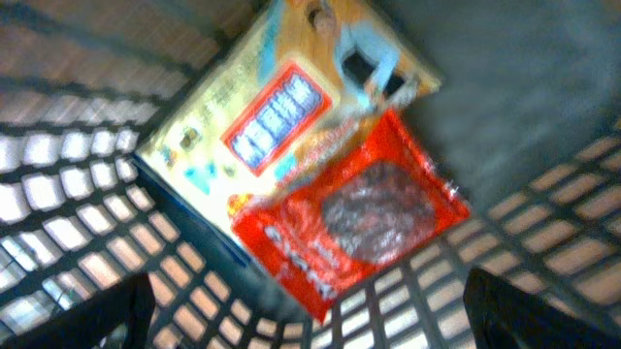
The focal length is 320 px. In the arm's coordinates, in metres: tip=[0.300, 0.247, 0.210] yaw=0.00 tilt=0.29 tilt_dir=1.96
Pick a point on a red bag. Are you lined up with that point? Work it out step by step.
Red bag: at (324, 237)
Going straight down, the gripper lands at: (333, 179)
Gap right in the picture: about -0.007 m
Gap up in the picture: about -0.052 m
Picture right, in the arm's axes = (cos(yaw), sin(yaw)) = (cos(0.00), sin(0.00)) = (1.000, 0.000)
Picture up, in the arm's axes = (-sin(yaw), cos(yaw)) = (0.000, 1.000)
Move = gap right * picture right + gap up * picture up = -0.007 * (1.000, 0.000) + (-0.052) * (0.000, 1.000) = (-0.007, -0.052) m
New position = tip + move = (0.300, 0.247) + (-0.007, -0.052) = (0.293, 0.195) m
Distance to move = sqrt((-0.007)^2 + (-0.052)^2) = 0.052 m
Lined up (within 0.02 m)? 0.052 >= 0.02, so no
